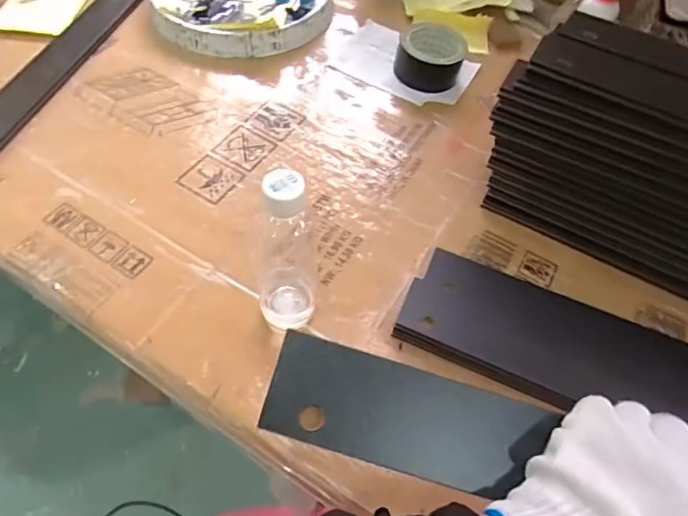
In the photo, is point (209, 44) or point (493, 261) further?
point (209, 44)

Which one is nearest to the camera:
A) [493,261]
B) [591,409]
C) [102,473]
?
[591,409]

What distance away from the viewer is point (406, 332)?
19.10 inches

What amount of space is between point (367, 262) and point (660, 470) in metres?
0.33

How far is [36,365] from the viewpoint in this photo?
119.2 cm

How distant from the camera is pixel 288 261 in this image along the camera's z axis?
20.25 inches

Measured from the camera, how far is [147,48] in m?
0.70

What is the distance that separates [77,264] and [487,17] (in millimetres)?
692

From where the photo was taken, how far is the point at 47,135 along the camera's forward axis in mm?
592

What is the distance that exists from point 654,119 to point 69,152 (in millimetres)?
648

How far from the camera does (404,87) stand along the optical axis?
2.356 ft

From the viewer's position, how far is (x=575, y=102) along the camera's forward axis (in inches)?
19.80

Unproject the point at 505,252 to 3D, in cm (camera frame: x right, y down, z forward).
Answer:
(18.8, -0.6, 57.9)

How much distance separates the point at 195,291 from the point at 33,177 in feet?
0.84

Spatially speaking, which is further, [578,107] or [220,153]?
[220,153]

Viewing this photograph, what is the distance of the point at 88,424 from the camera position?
3.745 ft

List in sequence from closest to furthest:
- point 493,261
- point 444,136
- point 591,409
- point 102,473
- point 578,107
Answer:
point 591,409
point 578,107
point 493,261
point 444,136
point 102,473

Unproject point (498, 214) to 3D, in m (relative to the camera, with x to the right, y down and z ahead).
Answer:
(0.189, -0.054, 0.607)

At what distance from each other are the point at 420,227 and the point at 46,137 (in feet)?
1.59

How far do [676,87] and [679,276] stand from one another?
210 mm

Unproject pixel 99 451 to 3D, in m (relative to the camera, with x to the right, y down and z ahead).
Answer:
(-0.591, 0.466, 1.119)

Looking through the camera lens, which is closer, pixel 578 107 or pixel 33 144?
pixel 578 107

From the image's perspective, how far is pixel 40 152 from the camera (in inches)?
22.66
